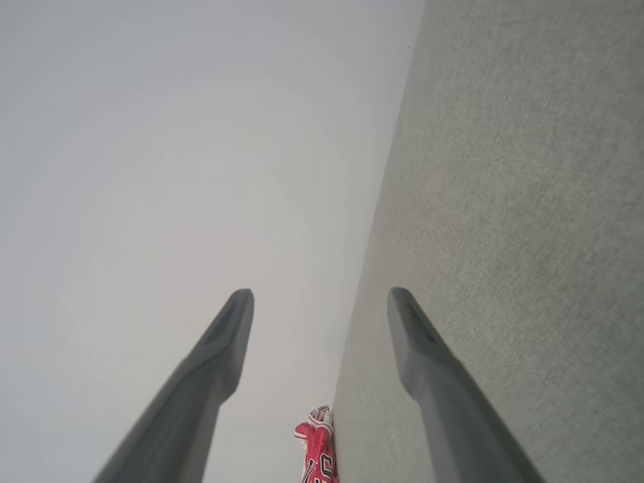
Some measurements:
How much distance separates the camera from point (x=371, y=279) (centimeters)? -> 42.7 cm
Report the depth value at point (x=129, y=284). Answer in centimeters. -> 57.6 cm
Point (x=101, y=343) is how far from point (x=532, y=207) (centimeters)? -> 71.7 cm
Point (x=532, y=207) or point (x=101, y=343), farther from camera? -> point (x=101, y=343)
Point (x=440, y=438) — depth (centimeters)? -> 6.6 cm
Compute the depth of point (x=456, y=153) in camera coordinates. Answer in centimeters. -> 23.3 cm
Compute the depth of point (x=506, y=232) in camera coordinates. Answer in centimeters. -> 18.2 cm
